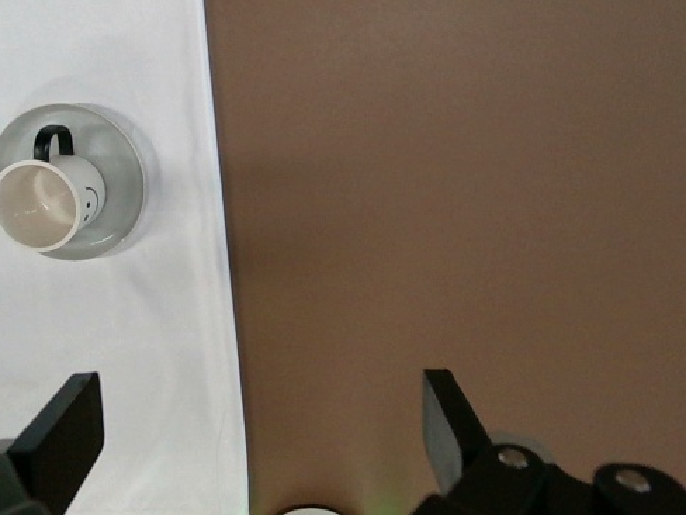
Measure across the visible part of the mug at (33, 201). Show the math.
Physical size ≈ 11.2 cm
Edge pixels: (3, 227), (86, 159)
Size in pixels = √((86 - 3)² + (227 - 159)²) = 107 px
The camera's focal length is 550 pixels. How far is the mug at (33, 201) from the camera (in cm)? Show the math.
Distance from the camera = focal length · physical size / size in pixels = 550 · 11.2 / 107 = 57.6 cm
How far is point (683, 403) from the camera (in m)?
0.650
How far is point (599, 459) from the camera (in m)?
0.668
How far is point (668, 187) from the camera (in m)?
0.608
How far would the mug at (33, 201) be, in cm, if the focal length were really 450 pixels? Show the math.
Distance from the camera = focal length · physical size / size in pixels = 450 · 11.2 / 107 = 47.1 cm
